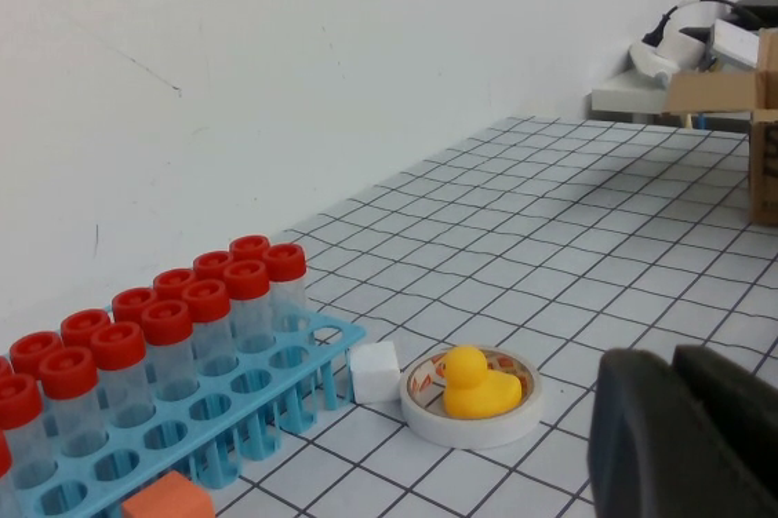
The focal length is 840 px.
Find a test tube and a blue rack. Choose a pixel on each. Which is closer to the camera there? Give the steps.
Test tube: at (10, 401), depth ≈ 43.0 cm
Blue rack: at (200, 436), depth ≈ 48.4 cm
Depths: 43.0 < 48.4
Closer to the camera: test tube
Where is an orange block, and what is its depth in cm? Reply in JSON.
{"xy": [173, 498], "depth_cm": 45.1}
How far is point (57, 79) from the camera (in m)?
0.689
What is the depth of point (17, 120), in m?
0.670
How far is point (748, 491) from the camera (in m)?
0.076
